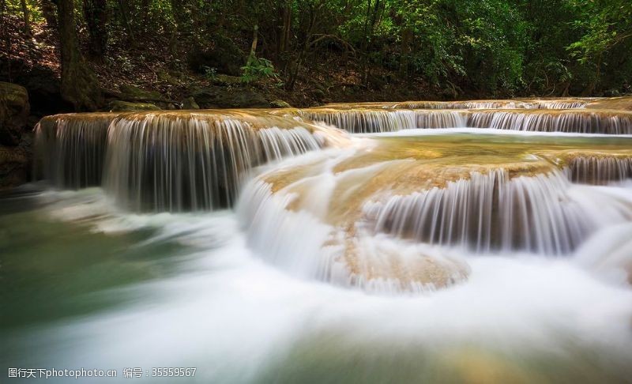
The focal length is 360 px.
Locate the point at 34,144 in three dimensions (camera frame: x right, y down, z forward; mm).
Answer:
(-4938, -824, 6398)

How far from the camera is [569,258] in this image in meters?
3.09

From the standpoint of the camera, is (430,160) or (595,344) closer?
(595,344)

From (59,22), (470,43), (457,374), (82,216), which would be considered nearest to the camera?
(457,374)

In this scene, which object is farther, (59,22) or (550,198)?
(59,22)

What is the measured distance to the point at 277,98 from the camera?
12648 millimetres

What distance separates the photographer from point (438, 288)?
272cm

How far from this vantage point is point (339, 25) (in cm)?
1464

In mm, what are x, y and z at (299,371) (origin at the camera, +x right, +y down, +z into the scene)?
(-95, 1057, 2146)

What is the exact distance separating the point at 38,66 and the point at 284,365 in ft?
30.1

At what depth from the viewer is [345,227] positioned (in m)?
3.21

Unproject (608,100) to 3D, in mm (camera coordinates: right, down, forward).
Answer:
(8353, -2604, 10414)

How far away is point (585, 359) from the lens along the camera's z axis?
2078 mm

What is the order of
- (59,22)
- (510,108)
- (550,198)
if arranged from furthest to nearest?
1. (510,108)
2. (59,22)
3. (550,198)

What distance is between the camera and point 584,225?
10.4ft

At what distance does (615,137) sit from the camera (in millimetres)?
6812

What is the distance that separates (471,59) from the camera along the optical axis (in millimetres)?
19062

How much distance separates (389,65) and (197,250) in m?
16.3

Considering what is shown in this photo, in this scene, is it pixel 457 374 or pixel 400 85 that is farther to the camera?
pixel 400 85

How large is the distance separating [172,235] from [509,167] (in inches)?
147

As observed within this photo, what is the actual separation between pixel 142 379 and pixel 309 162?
12.2 feet

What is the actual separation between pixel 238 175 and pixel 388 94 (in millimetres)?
12898

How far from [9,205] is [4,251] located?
204 centimetres
